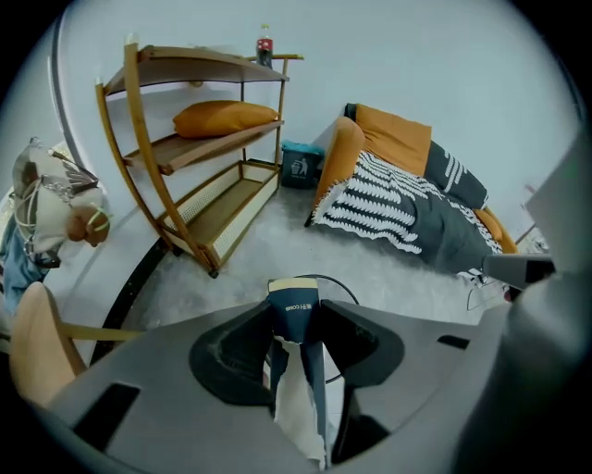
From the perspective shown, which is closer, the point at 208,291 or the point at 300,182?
the point at 208,291

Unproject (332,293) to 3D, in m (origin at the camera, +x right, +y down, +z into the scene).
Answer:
(0.163, 0.249, 0.565)

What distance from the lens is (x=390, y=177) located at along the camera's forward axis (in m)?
0.511

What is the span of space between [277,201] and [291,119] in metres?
0.613

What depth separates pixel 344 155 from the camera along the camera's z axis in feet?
1.318

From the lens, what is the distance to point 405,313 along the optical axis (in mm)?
530

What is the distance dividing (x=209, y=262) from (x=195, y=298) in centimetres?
16.6

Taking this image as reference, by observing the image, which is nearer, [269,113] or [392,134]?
[269,113]

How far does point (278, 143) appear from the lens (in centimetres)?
70.0

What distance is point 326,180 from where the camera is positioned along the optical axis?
0.488m

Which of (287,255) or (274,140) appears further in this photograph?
(274,140)

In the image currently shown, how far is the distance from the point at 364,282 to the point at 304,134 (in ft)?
3.418

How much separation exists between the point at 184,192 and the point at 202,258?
0.373 m

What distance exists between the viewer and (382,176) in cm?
51.7

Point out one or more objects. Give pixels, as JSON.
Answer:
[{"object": "dark blue packet", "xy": [293, 320]}]

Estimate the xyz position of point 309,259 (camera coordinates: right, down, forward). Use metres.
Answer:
(0.070, 0.117, 0.655)

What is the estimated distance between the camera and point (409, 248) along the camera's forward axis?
1.883ft

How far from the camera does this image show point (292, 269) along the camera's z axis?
60.9cm
